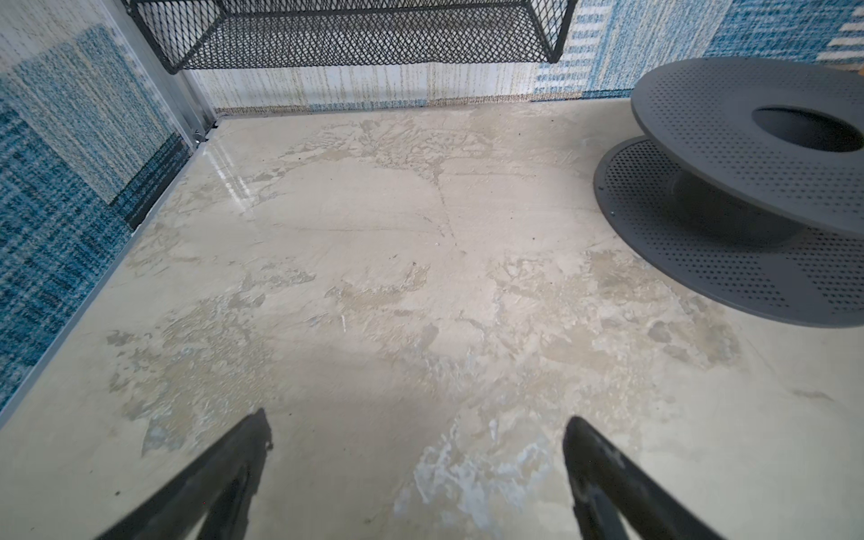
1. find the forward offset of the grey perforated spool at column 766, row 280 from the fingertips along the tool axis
approximately 10.9 centimetres
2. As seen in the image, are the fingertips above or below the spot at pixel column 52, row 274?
below
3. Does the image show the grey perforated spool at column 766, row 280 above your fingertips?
yes
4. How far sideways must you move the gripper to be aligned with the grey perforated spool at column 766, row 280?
23.5 centimetres to the right
